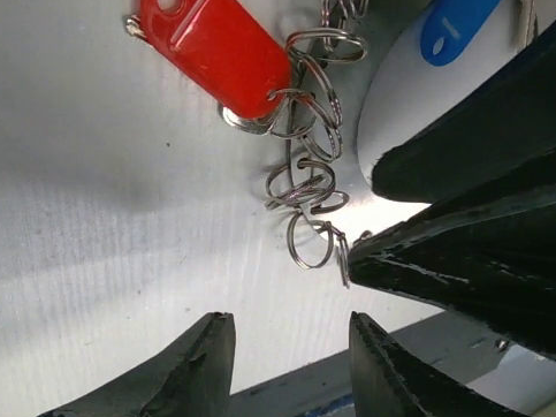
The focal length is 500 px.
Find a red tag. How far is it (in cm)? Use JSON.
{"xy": [200, 28], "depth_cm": 12.4}
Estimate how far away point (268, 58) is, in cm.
13.9
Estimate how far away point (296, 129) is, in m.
0.165
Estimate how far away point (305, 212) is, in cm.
19.1
